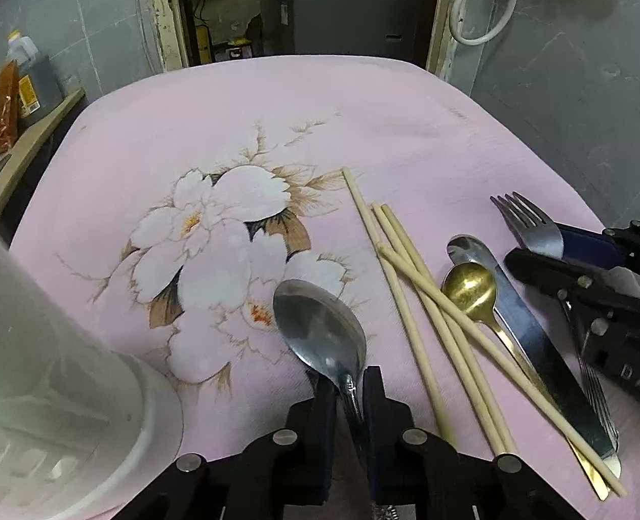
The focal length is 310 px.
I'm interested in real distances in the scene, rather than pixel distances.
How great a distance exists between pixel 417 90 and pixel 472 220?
0.616 feet

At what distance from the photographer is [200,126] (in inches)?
9.10

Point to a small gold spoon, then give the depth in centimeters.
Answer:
[470, 285], 13.0 centimeters

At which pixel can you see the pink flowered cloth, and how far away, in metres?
(394,123), 0.230 metres

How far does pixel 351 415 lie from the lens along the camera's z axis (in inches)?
3.87

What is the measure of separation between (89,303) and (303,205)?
0.448 ft

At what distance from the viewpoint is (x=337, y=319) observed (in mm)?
123

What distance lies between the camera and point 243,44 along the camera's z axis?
54.14 inches

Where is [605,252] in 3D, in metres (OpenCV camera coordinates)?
(0.152, -0.010, 0.114)

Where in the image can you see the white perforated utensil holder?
(30, 387)

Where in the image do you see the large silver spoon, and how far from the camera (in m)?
[320,325], 0.119 m

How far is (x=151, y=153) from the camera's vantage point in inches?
8.44

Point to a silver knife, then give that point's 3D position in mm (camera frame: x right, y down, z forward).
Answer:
[520, 320], at (98, 27, 127)

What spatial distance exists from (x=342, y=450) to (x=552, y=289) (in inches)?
4.64

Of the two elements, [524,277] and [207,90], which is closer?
[524,277]

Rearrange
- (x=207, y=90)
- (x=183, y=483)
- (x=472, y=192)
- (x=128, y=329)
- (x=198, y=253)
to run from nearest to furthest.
1. (x=183, y=483)
2. (x=128, y=329)
3. (x=198, y=253)
4. (x=472, y=192)
5. (x=207, y=90)

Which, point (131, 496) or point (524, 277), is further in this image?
point (524, 277)

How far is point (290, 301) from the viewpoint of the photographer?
0.412ft

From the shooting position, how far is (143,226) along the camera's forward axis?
0.558 feet

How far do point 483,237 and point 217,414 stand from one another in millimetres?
160

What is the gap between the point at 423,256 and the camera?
151mm

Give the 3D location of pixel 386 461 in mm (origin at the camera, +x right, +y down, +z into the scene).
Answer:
(16, 50, 65)
